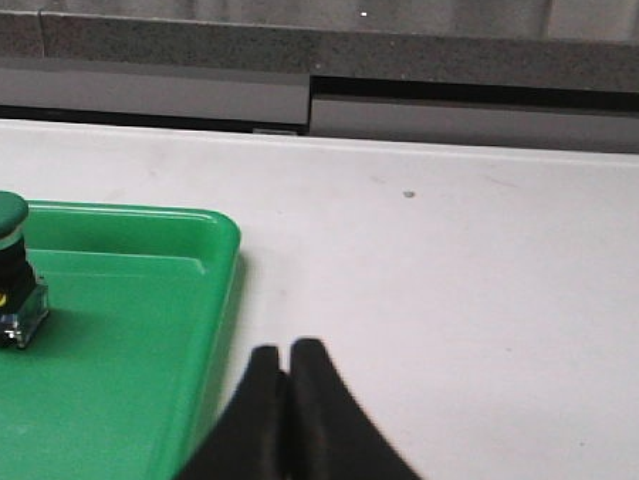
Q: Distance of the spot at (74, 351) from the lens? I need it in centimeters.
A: Estimated at 36.8 cm.
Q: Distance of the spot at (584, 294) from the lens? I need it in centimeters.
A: Estimated at 42.8 cm.
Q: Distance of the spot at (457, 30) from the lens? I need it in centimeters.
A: Estimated at 55.1 cm.
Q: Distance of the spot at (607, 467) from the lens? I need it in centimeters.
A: Estimated at 32.2 cm.
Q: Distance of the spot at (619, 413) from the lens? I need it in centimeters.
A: Estimated at 35.0 cm.
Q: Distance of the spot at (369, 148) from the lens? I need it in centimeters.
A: Estimated at 58.4 cm.
